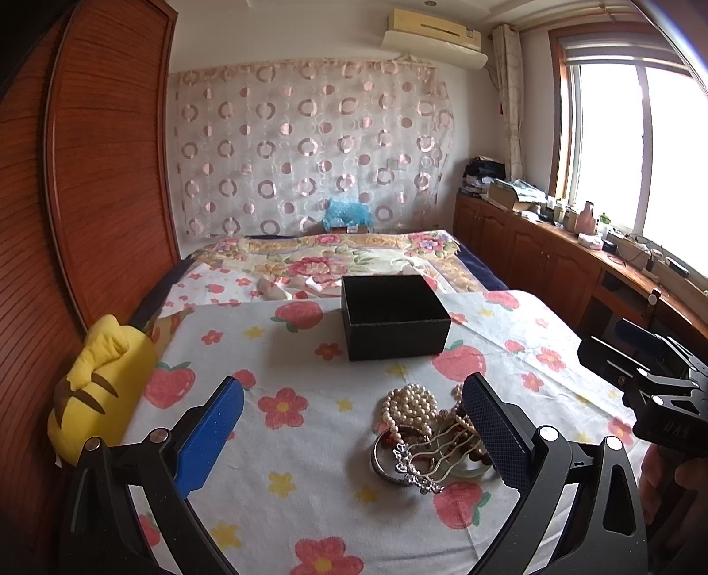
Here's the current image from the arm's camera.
- depth reading for the spot at pixel <445, 160>: 2.0 metres
- camera range to the spot at pixel <537, 142>: 1.5 metres
- distance the spot at pixel <537, 142> to the spot at pixel <278, 269>: 2.1 metres
